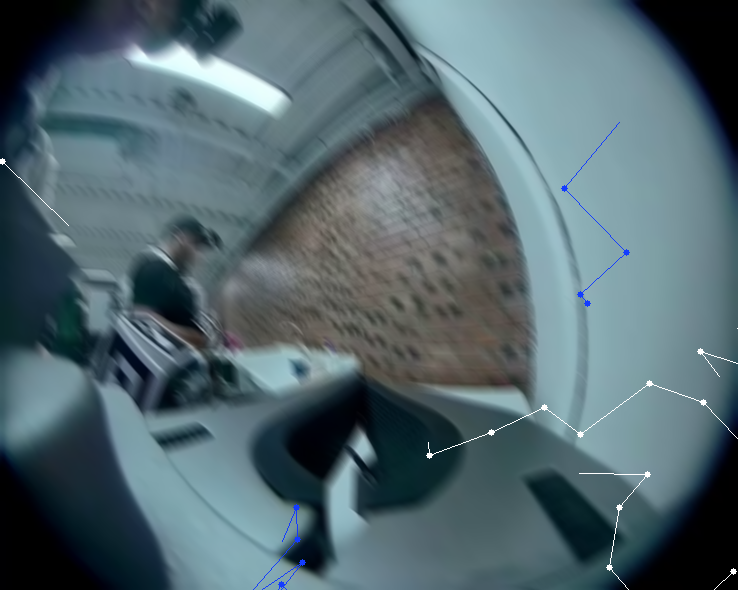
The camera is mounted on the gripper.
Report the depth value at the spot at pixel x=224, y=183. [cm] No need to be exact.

157 centimeters.

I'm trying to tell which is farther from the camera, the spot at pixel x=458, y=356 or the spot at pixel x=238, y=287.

The spot at pixel x=238, y=287.

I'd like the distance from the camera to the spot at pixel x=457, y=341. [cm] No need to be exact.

67 centimeters.

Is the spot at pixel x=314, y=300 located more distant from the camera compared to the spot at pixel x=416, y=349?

Yes.

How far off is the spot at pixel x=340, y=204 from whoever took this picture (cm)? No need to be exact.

114 centimeters.

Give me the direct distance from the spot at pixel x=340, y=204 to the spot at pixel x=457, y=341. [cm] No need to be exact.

112 centimeters.

